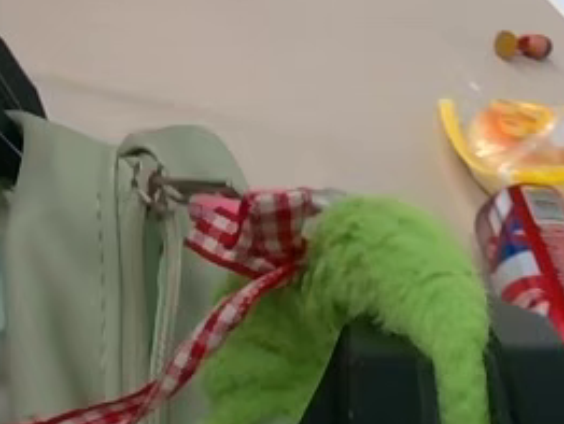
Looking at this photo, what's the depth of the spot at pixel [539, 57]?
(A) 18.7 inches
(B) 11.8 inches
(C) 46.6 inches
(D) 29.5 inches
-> (D)
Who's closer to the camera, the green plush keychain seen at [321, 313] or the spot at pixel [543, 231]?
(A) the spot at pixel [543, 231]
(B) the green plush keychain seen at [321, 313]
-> (B)
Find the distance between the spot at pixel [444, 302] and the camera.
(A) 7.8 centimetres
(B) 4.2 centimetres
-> (A)
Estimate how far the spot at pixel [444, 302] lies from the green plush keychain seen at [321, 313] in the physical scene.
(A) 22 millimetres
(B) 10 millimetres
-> (A)
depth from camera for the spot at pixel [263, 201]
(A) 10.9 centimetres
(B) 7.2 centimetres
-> (A)
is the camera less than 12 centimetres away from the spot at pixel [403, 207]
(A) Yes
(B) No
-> (A)
